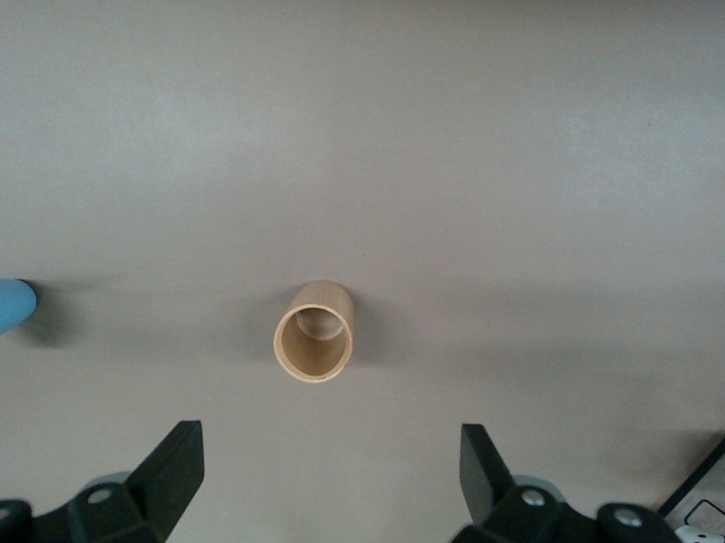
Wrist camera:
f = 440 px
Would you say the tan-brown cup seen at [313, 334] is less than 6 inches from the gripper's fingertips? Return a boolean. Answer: false
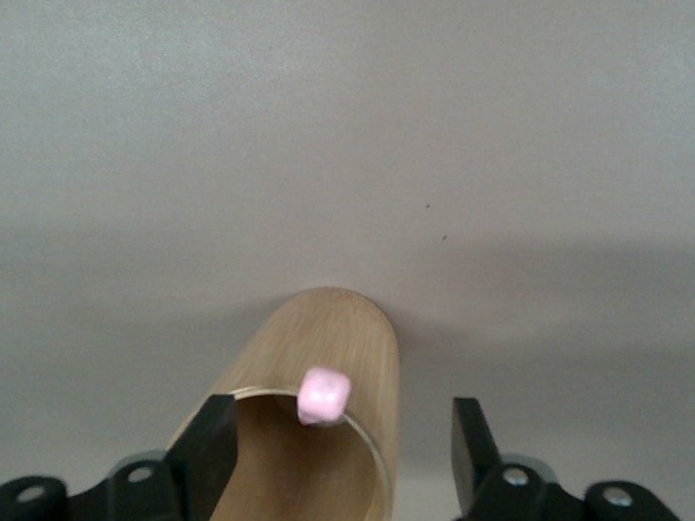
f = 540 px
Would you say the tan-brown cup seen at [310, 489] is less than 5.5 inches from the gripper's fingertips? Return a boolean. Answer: true
